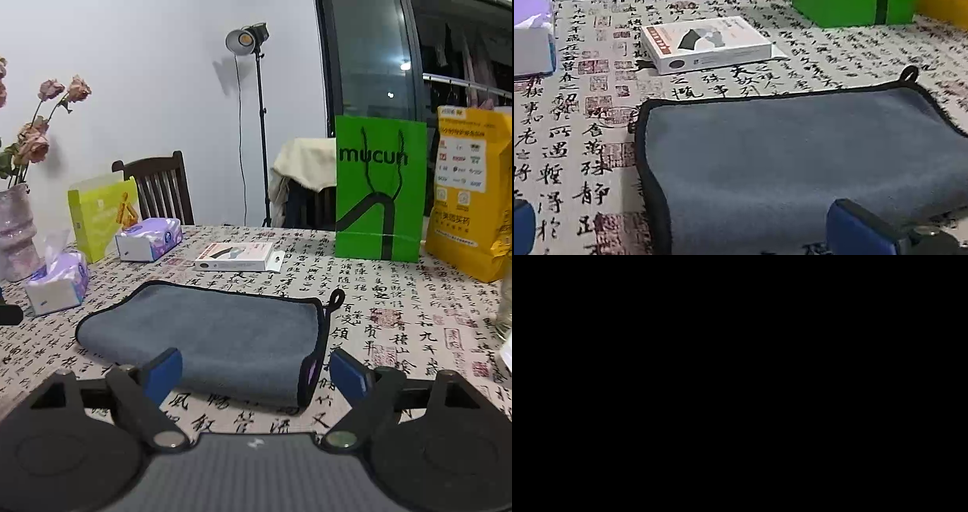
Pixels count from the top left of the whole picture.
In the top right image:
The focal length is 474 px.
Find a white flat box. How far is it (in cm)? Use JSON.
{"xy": [706, 42], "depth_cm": 52.7}
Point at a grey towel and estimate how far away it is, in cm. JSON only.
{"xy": [810, 166], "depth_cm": 34.4}
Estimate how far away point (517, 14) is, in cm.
48.3
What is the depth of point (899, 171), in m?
0.33
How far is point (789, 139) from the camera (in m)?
0.38
